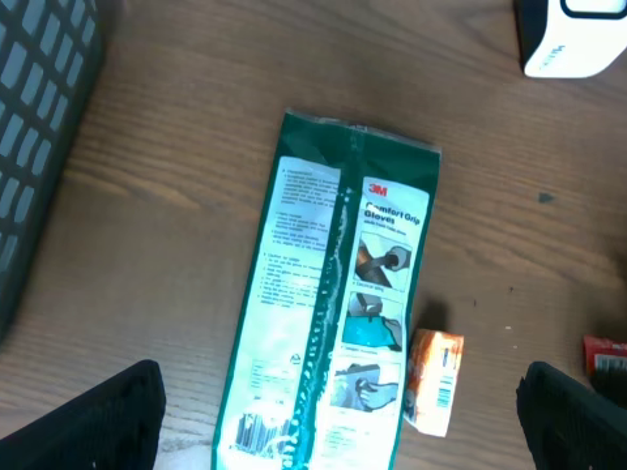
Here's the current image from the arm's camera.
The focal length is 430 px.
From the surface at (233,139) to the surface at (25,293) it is 210 millimetres.
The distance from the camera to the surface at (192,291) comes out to 362 millimetres.
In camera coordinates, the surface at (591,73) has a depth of 410 millimetres.
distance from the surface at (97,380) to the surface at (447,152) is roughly 362 millimetres
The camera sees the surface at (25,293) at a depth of 353 millimetres.
